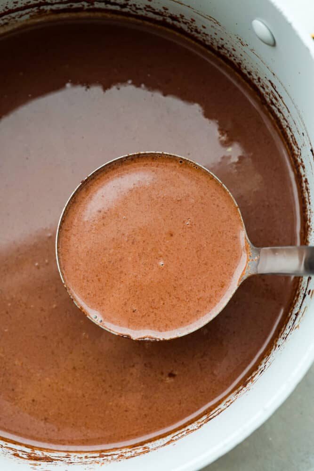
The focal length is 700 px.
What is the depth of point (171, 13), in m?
0.363
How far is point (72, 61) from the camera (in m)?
0.368
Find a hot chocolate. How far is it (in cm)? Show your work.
Position in the image: (152, 247)
Opposite edges: (59, 243), (246, 251)
Size in the image = √((246 − 59)² + (251 − 243)²) = 187 px
Physical size ≈ 9.0 cm
Depth = focal length × physical size / size in the image = 700 × 9.0 / 187 = 33.7 cm
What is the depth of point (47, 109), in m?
0.365
